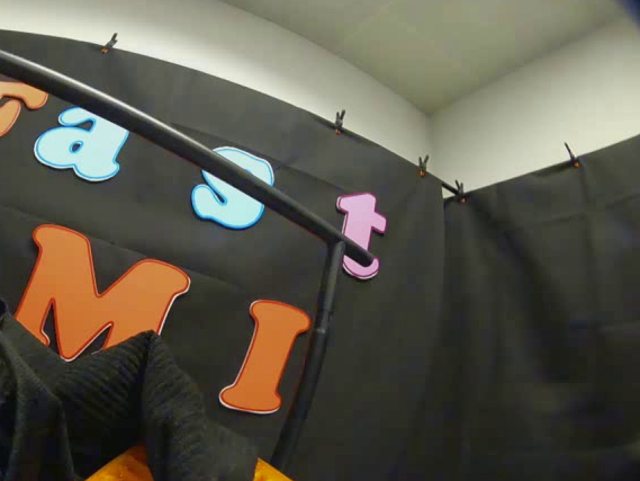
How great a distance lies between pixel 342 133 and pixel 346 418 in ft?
3.339

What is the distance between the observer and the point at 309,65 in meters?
2.105

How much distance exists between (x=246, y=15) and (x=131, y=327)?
230.1 centimetres

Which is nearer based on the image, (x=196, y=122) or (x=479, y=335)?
(x=196, y=122)

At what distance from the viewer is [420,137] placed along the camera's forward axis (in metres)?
2.513

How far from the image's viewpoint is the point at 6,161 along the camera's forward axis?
64.4 cm

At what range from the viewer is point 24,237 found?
0.629 meters

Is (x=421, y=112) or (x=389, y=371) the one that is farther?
(x=421, y=112)

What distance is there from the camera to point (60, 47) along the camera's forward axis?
0.803 metres

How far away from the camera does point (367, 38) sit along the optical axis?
2.177 meters

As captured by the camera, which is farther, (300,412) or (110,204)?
(110,204)

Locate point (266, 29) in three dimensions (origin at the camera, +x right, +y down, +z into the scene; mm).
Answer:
(-198, -1559, 2005)

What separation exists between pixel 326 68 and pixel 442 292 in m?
1.785

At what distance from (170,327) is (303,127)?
2.676 feet

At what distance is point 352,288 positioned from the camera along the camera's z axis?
1018 millimetres

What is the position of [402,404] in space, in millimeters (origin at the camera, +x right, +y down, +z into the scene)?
(303, 552, 1013)

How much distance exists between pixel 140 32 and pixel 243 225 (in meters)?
1.437

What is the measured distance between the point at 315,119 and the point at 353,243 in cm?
94.1

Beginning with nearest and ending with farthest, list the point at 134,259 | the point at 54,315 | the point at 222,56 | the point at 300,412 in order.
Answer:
the point at 300,412, the point at 54,315, the point at 134,259, the point at 222,56

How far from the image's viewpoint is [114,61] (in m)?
0.887

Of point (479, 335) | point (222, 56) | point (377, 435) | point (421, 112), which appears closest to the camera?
point (377, 435)

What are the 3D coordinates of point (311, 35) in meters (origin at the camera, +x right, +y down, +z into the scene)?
(0.093, -1.602, 2.188)

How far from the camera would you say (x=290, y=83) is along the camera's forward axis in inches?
76.45
